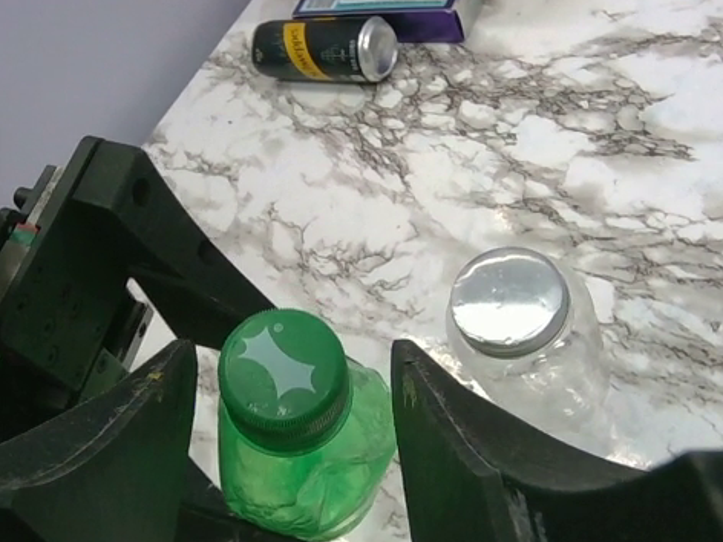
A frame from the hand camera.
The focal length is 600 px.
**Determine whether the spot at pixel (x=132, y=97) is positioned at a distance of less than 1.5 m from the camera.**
Yes

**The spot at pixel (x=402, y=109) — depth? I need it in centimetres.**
54.7 cm

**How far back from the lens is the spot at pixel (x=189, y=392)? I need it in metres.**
0.136 m

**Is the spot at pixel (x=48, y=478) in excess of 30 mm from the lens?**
Yes

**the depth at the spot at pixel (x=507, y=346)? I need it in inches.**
10.9 in

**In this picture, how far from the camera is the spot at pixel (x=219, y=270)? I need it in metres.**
0.187 m

